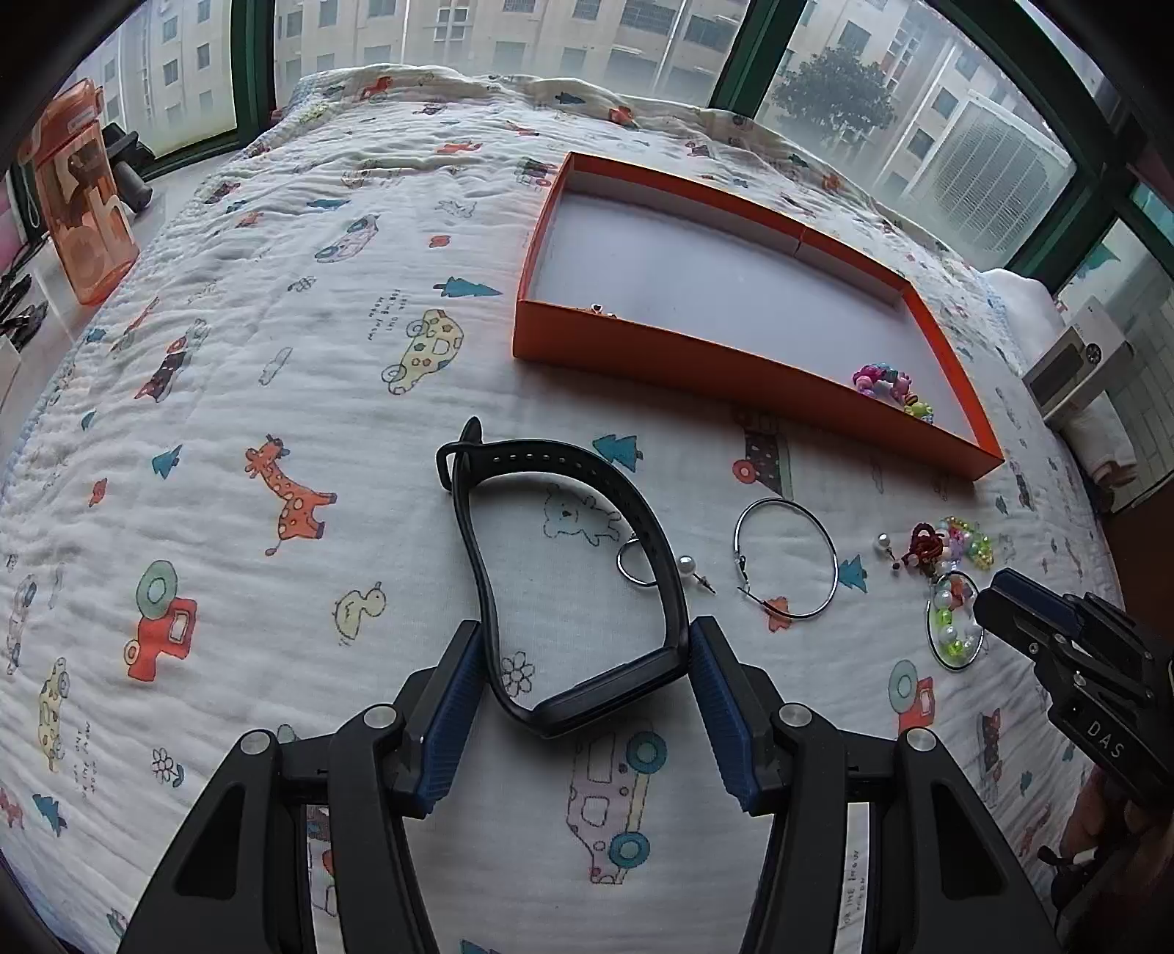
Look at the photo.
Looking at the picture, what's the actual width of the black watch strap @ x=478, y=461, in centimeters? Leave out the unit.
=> 6.0
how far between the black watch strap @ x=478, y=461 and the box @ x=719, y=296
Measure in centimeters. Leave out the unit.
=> 17.6
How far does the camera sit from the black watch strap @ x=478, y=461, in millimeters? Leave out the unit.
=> 145
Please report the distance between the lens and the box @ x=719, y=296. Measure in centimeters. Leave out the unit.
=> 23.0
